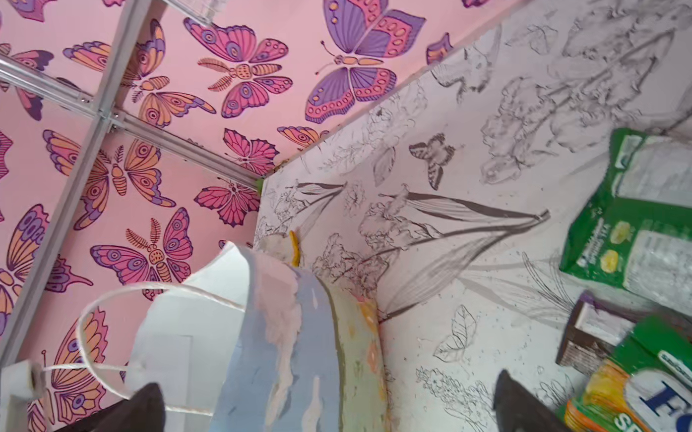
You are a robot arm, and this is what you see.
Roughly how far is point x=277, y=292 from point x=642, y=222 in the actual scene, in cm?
Around 29.7 cm.
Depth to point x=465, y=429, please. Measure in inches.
The camera is 14.0 in from point x=465, y=429.
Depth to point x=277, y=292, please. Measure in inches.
Estimated at 11.3 in.
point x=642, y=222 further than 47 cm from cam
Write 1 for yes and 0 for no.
0
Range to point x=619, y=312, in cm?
Somewhere near 29.5 cm.
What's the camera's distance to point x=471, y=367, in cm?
That's 36.9 cm.
